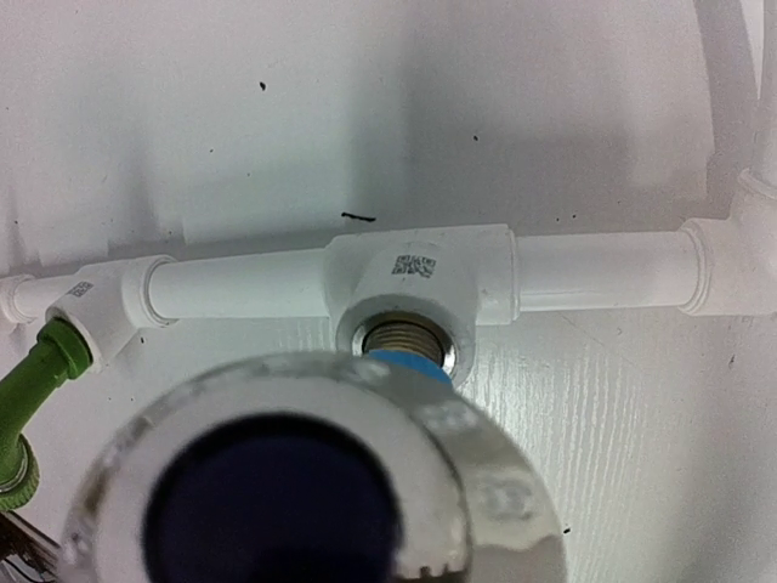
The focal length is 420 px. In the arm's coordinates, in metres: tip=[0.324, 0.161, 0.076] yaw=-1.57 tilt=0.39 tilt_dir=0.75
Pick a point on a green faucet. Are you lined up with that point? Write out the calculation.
Green faucet: pixel (37, 377)
Going straight down, the gripper lands at: (436, 384)
Error right in the picture ~ -0.142 m
Error up in the picture ~ 0.013 m
Picture right, in the arm's axes = (cos(yaw), sin(yaw)) = (cos(-1.57), sin(-1.57)) = (0.001, -1.000)
Picture up, in the arm's axes = (-sin(yaw), cos(yaw)) = (1.000, 0.001)
Move = error right * picture right + error up * picture up = -0.142 * (0.001, -1.000) + 0.013 * (1.000, 0.001) = (0.013, 0.142) m
Target = tip + move = (0.324, 0.161) + (0.013, 0.142) = (0.337, 0.303) m
Length of the move = sqrt(0.013**2 + 0.142**2) = 0.143 m
Lined up (within 0.02 m)? 0.143 >= 0.02, so no
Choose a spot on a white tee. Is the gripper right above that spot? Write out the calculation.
White tee: pixel (419, 273)
Going straight down, the gripper lands at: (436, 384)
Error right in the picture ~ 0.002 m
Error up in the picture ~ 0.053 m
Picture right, in the arm's axes = (cos(yaw), sin(yaw)) = (cos(-1.57), sin(-1.57)) = (0.001, -1.000)
Picture up, in the arm's axes = (-sin(yaw), cos(yaw)) = (1.000, 0.001)
Move = error right * picture right + error up * picture up = 0.002 * (0.001, -1.000) + 0.053 * (1.000, 0.001) = (0.053, -0.002) m
Target = tip + move = (0.324, 0.161) + (0.053, -0.002) = (0.377, 0.159) m
Length of the move = sqrt(0.053**2 + (-0.002)**2) = 0.053 m
Lined up (within 0.02 m)? 0.053 >= 0.02, so no
